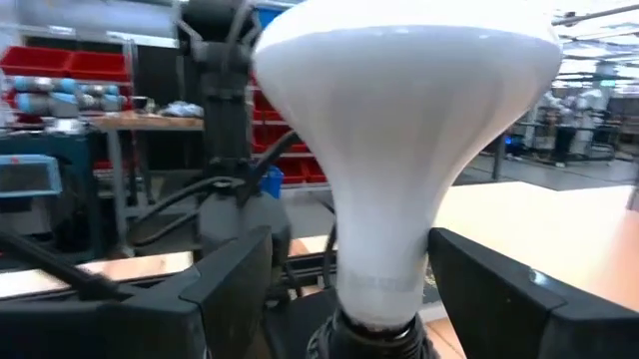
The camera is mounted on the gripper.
[request] What planar nudge makes the fingers point straight at the lightbulb near (397, 79)?
[reply] right: 0.3 inches and up: 2.0 inches
[request] Could you estimate how far the lightbulb near (397, 79) is from the camera?
[reply] 3.0 inches
